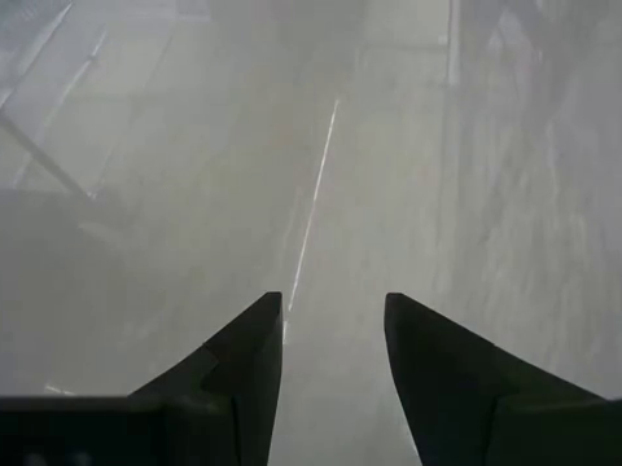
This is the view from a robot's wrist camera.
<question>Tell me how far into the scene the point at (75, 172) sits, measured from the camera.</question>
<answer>29.3 cm</answer>
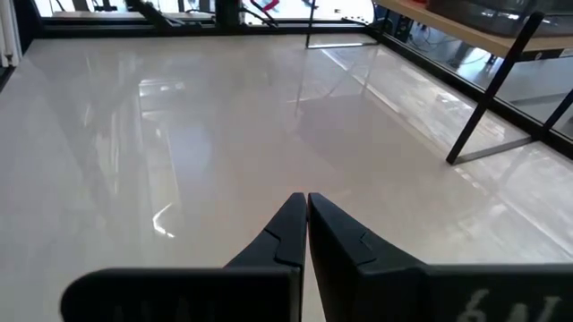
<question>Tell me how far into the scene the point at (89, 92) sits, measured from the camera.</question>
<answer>41.2 cm</answer>
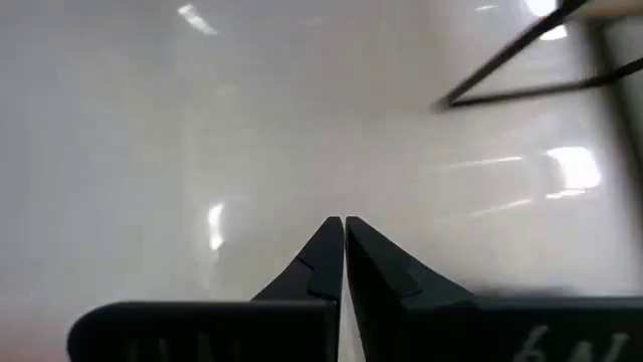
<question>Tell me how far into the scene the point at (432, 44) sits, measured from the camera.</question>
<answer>32.2 cm</answer>
